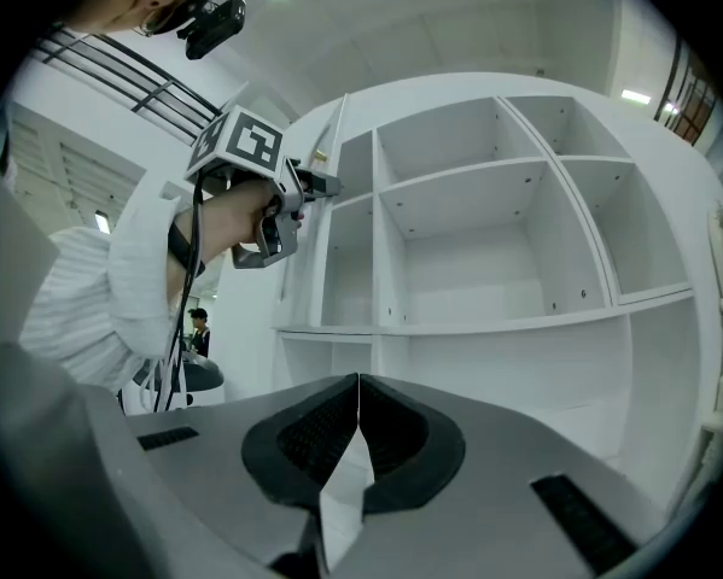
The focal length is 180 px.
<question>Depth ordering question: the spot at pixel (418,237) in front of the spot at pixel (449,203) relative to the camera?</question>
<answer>no</answer>
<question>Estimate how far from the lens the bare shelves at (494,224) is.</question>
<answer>0.455 meters</answer>
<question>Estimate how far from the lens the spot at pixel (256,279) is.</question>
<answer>1.017 meters</answer>
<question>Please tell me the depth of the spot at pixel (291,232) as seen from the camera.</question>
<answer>0.201 meters</answer>
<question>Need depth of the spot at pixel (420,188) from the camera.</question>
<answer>0.368 meters</answer>
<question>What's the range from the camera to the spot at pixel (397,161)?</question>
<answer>0.587 meters</answer>
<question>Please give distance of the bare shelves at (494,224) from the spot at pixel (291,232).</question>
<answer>0.554 meters</answer>
